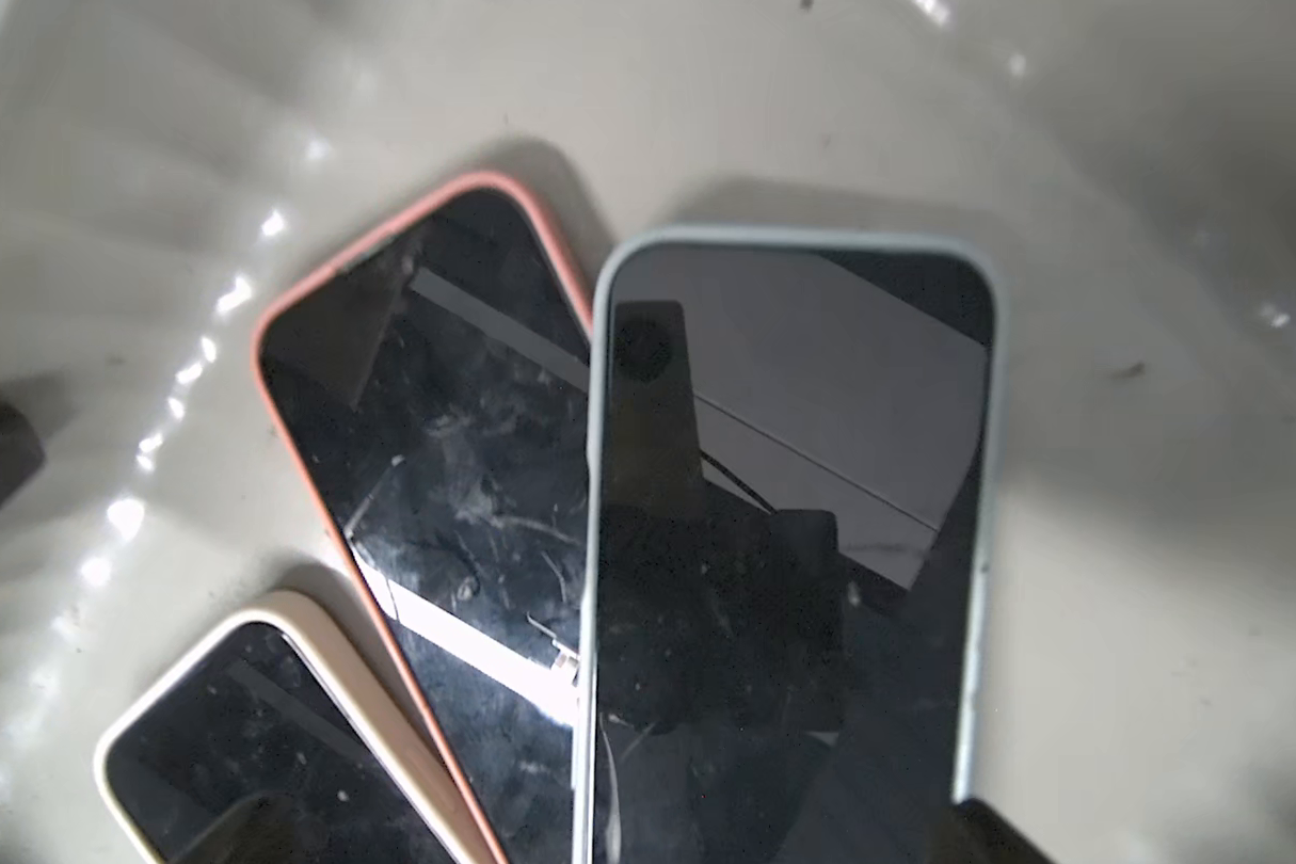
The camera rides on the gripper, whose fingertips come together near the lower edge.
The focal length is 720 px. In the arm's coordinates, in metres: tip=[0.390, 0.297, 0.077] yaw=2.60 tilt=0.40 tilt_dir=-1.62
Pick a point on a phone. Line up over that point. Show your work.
Phone: at (796, 356)
Going straight down, the gripper lands at: (671, 679)
Error right in the picture ≈ 0.022 m
Error up in the picture ≈ 0.059 m
Picture right, in the arm's axes = (cos(yaw), sin(yaw)) = (cos(2.60), sin(2.60)) = (-0.857, 0.516)
Picture up, in the arm's axes = (-sin(yaw), cos(yaw)) = (-0.516, -0.857)
Move = error right * picture right + error up * picture up = 0.022 * (-0.857, 0.516) + 0.059 * (-0.516, -0.857) = (-0.049, -0.039) m
Goal = tip + move = (0.390, 0.297) + (-0.049, -0.039) = (0.341, 0.258) m
Length of the move = sqrt((-0.049)^2 + (-0.039)^2) = 0.063 m
Already lined up (within 0.02 m)? 0.063 >= 0.02, so no
